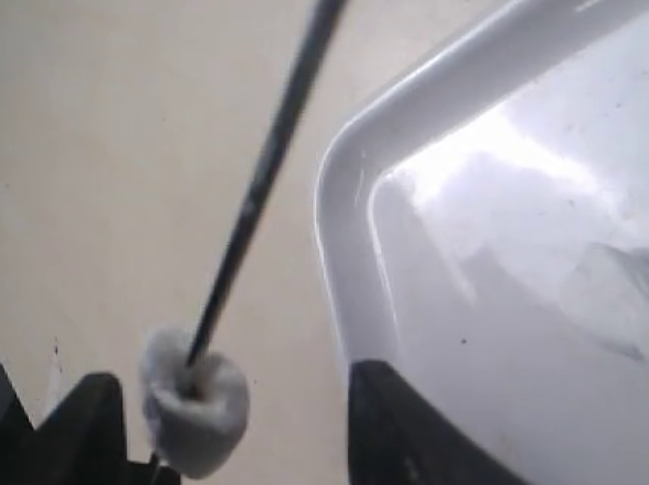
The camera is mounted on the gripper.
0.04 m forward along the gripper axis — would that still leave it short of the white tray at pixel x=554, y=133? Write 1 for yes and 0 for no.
1
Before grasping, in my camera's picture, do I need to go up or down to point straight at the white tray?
Up
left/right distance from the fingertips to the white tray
Right 0.077 m
